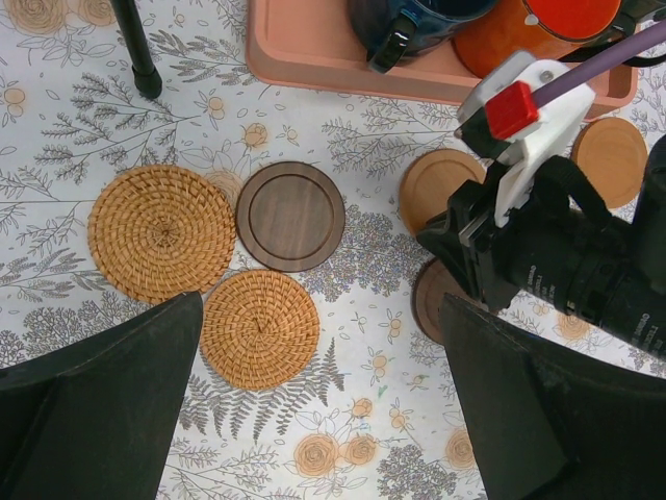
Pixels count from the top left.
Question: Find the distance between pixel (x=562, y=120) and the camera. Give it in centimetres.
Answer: Approx. 18.9 centimetres.

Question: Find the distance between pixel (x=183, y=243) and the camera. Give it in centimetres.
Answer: Approx. 31.5 centimetres.

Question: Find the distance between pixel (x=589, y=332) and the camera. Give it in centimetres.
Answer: Approx. 41.8 centimetres.

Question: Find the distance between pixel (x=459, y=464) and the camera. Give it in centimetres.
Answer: Approx. 39.2 centimetres.

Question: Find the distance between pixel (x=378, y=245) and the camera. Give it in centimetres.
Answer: Approx. 35.8 centimetres.

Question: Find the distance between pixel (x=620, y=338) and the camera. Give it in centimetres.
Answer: Approx. 21.0 centimetres.

